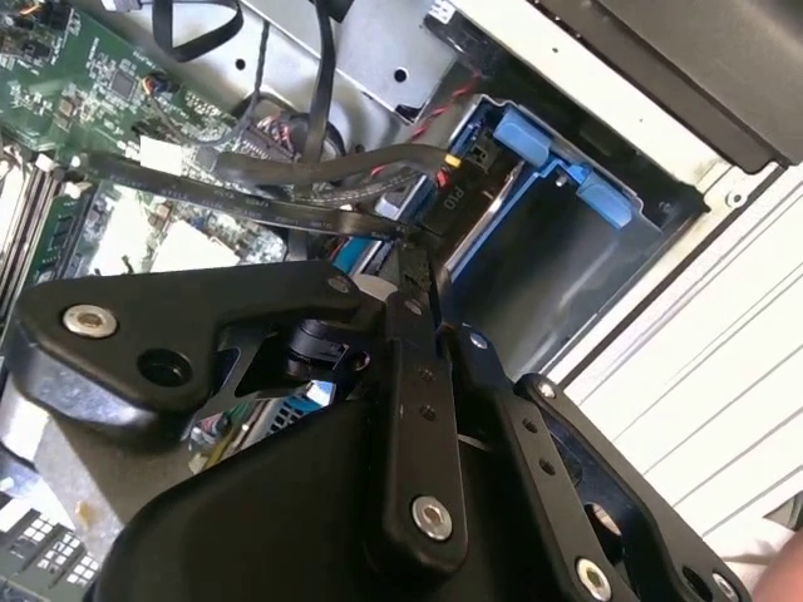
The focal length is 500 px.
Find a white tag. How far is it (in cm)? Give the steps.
Position in the image: (159, 156)
Edges: (141, 150), (182, 161)
Apparent span = sqrt((182 - 141)^2 + (161 - 150)^2) = 42 px
Actual span: about 2.5 cm
Distance from the camera = focal length * actual span / apparent span = 500 * 2.5 / 42 = 29.8 cm
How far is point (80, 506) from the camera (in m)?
0.065
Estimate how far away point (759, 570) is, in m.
0.554
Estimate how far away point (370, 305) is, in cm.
11.6
